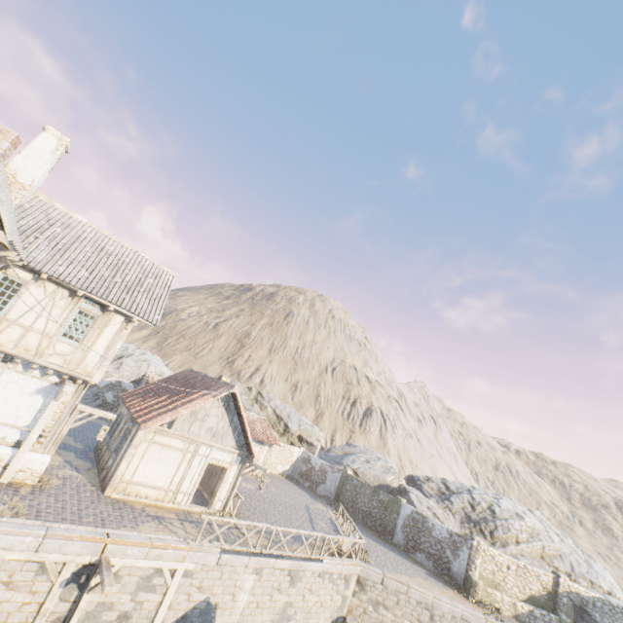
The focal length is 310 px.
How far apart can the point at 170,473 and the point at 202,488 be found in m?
4.52

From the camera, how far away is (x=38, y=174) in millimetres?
12375

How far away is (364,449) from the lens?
38.5m

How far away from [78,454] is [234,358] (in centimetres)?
4955

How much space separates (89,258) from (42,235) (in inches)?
65.5

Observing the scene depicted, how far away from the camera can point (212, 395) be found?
15.1m

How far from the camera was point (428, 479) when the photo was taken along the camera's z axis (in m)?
34.4

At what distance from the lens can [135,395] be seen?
18.2 metres

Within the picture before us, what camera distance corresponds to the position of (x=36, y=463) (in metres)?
11.7

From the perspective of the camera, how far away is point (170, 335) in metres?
68.6

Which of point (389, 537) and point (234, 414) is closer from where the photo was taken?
point (234, 414)

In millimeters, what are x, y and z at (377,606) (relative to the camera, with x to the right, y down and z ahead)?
(3500, 15738, 16594)

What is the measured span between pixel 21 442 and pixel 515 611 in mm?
28258

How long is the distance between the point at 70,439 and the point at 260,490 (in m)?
11.2

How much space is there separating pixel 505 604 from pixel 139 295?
27.9 metres

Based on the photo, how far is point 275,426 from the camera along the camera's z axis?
3716 centimetres

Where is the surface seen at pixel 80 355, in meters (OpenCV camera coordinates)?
(-9.08, 1.74, 12.23)

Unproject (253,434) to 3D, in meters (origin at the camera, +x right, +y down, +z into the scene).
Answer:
(-4.94, 10.51, 26.58)

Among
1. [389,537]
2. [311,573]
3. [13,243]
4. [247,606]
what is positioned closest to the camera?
[13,243]

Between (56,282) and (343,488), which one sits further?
(343,488)

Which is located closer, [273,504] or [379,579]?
[379,579]

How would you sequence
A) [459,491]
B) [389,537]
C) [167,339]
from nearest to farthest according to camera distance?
1. [389,537]
2. [459,491]
3. [167,339]

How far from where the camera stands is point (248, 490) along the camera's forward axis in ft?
73.4
